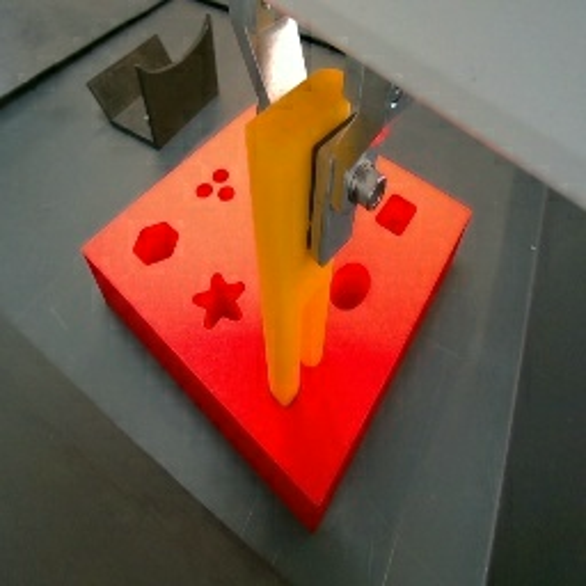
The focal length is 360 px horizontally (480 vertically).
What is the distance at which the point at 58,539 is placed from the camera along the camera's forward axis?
167mm

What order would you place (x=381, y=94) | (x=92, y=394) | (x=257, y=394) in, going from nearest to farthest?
(x=381, y=94) < (x=257, y=394) < (x=92, y=394)

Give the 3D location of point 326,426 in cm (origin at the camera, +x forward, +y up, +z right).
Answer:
(21.0, -5.8, 2.3)

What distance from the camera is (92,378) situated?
0.920 feet

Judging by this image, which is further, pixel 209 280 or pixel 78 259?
pixel 78 259

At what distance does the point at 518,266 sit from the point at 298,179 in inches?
12.30

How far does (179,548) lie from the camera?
0.195 meters

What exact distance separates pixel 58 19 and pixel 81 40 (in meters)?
0.031

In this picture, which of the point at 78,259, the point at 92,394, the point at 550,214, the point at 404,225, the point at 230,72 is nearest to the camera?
the point at 92,394

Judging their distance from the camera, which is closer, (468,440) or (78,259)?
(468,440)

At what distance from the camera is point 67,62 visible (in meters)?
0.525

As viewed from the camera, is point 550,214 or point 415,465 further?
point 550,214

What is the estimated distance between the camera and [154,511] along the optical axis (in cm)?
20.8

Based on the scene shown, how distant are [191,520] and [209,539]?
14mm

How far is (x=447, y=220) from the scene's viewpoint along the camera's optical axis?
0.961 ft

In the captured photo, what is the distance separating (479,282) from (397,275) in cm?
11.5

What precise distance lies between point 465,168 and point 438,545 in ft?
1.032

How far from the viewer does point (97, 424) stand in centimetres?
24.6

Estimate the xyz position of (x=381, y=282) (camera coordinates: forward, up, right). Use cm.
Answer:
(26.2, 0.7, 6.9)

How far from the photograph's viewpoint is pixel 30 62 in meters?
0.486

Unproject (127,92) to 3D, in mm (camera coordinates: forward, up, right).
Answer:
(458, 196, -205)

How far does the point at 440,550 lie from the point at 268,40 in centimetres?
23.6

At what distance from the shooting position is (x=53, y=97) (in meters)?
0.481
